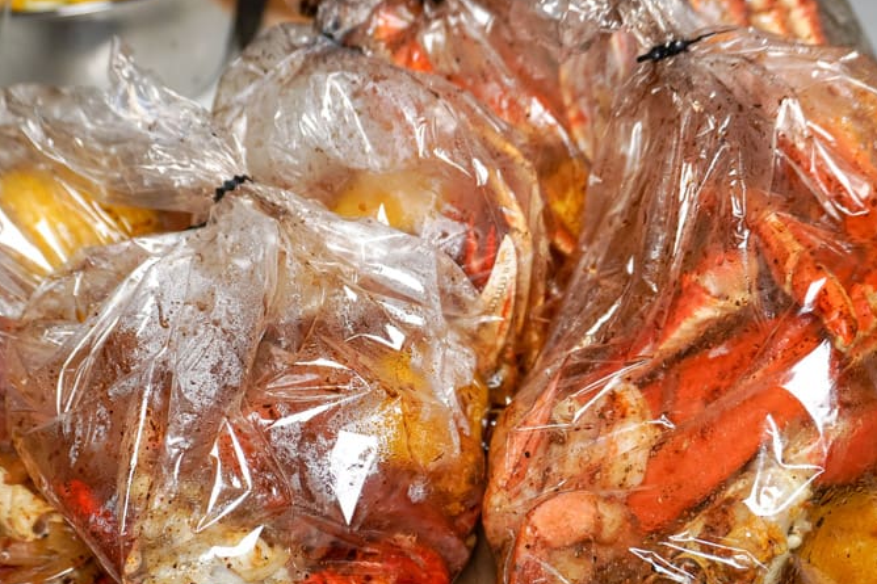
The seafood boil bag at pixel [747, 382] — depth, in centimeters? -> 43.0 centimeters
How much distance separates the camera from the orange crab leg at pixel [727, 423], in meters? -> 0.427 meters
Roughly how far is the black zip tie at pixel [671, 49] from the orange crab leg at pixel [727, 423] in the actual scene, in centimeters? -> 15.9 centimeters
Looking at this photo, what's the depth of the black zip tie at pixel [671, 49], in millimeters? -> 495 millimeters
